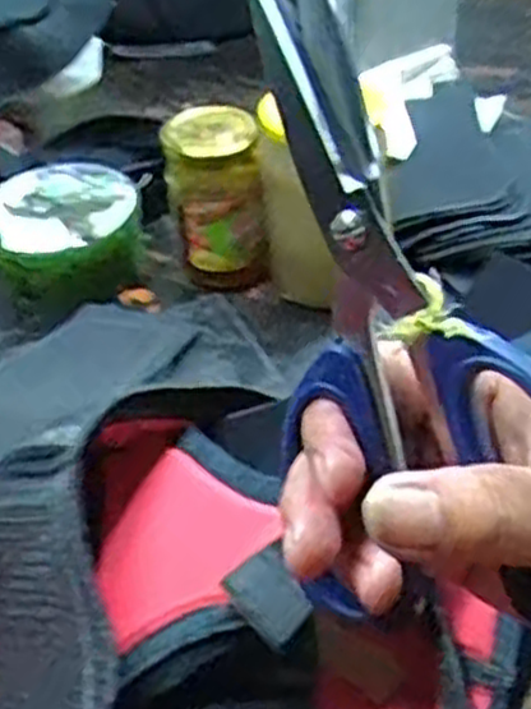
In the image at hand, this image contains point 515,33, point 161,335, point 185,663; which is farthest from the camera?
point 515,33

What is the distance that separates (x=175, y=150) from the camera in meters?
0.563

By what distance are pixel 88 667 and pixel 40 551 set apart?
0.147 ft

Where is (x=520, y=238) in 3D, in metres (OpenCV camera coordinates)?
(0.158, -0.072, 0.578)

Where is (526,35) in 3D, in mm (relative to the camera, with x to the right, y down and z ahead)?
(257, -313, 898)

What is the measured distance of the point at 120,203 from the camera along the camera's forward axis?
603 mm

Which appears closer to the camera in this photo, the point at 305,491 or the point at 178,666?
the point at 305,491

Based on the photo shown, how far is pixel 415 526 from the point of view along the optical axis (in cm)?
21.8

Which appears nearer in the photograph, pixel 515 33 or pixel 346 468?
pixel 346 468

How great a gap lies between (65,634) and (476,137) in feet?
1.736

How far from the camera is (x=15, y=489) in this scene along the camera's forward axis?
0.368m

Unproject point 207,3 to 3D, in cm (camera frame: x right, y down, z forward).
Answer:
(-5.4, -32.6, 84.6)

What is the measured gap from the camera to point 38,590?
1.195 feet

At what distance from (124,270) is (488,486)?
42.2 centimetres

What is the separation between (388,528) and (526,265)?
15.13 inches

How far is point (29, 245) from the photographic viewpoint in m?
0.594

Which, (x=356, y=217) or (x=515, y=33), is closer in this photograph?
(x=356, y=217)

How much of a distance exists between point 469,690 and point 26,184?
17.02 inches

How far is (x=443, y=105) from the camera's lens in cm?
74.7

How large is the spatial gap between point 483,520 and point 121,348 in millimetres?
357

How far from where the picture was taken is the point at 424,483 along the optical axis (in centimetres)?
22.4

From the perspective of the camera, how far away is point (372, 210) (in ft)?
0.779

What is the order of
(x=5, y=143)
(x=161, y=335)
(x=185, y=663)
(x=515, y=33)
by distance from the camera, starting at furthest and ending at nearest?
(x=515, y=33)
(x=5, y=143)
(x=161, y=335)
(x=185, y=663)
